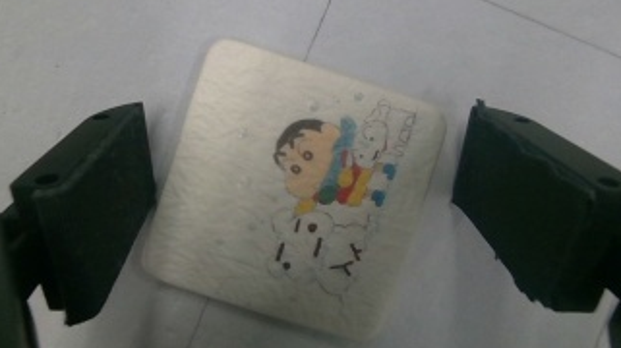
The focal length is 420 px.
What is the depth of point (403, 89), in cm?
10.1
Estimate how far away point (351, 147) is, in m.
0.10
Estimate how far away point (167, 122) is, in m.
0.10
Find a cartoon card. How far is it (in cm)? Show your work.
Location: (283, 232)
Edges: (176, 154), (414, 230)
Span in pixels = √((414 - 176)² + (230 - 154)²) = 250 px
True span ≈ 5.7 cm
Depth = focal length × true span / span in pixels = 420 × 5.7 / 250 = 9.6 cm
